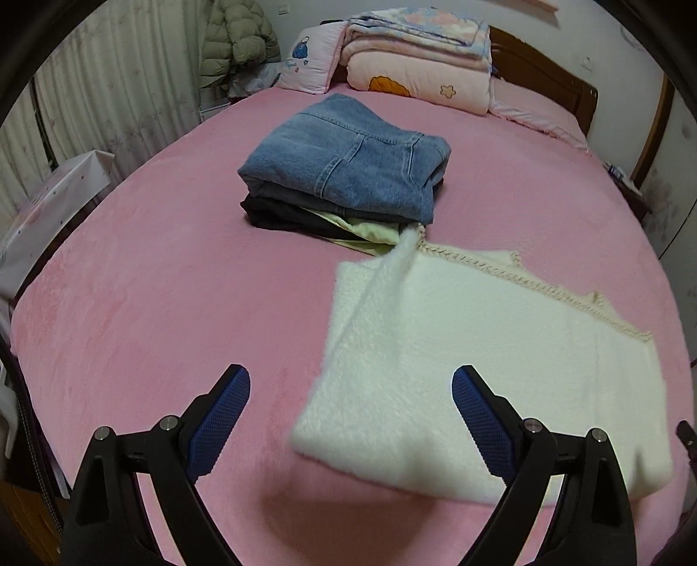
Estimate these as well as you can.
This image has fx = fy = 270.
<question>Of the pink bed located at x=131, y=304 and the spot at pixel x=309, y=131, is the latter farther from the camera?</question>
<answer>yes</answer>
